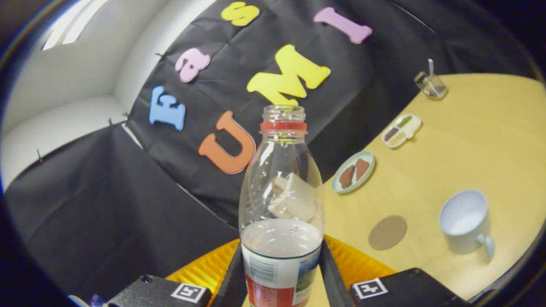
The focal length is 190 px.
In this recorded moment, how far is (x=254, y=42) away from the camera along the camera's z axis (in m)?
0.702

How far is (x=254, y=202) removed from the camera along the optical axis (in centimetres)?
10.6

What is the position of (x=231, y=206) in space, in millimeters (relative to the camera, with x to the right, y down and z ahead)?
(-209, 299, 908)

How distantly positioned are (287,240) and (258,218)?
0.071ft

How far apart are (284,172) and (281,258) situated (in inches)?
2.28

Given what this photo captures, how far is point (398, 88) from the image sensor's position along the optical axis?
647 mm

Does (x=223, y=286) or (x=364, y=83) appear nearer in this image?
(x=223, y=286)

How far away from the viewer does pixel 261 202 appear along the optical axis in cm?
10.4

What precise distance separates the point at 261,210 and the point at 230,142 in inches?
30.49

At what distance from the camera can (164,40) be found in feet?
2.348

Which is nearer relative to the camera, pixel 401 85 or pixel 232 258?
pixel 232 258

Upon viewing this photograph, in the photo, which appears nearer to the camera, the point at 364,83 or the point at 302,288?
the point at 302,288

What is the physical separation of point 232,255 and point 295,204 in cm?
5.8

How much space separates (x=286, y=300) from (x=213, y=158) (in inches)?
32.54

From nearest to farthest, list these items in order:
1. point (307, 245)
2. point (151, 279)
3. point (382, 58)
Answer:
1. point (151, 279)
2. point (307, 245)
3. point (382, 58)

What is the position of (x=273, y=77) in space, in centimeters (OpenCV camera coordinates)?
(-0.2, -36.6, 74.7)

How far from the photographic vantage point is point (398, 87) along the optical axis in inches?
25.40

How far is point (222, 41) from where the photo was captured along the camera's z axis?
724 millimetres

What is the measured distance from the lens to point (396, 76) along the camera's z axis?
0.628 meters

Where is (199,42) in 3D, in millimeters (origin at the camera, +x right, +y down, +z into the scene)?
(-354, -623, 729)

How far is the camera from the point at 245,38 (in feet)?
2.289

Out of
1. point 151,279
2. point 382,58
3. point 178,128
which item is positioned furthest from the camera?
point 178,128

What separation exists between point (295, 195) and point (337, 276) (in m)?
0.057
